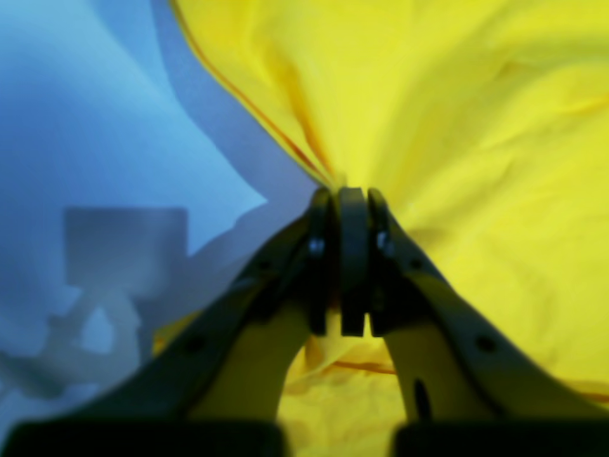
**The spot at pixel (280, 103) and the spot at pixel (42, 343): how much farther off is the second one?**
25 mm.

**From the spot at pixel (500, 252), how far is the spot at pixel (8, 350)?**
217 mm.

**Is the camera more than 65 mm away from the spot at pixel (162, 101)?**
Yes.

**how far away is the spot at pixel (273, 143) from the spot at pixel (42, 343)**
129 mm.

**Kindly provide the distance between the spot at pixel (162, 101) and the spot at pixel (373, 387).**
148 mm.

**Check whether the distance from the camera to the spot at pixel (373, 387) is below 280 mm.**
Yes.

